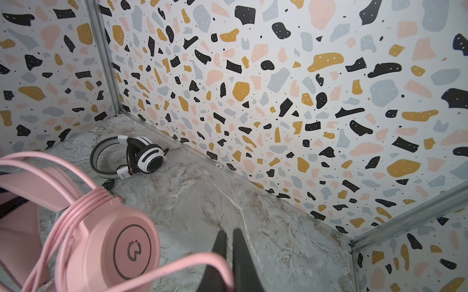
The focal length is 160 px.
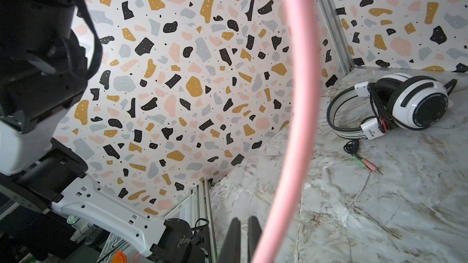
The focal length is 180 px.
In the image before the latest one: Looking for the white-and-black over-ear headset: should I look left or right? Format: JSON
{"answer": "left"}
